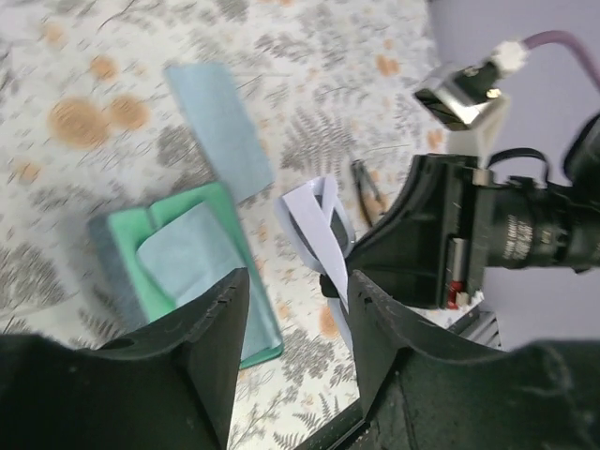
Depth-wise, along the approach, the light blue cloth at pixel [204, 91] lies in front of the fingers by 10.0 in.
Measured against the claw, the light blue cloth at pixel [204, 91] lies left.
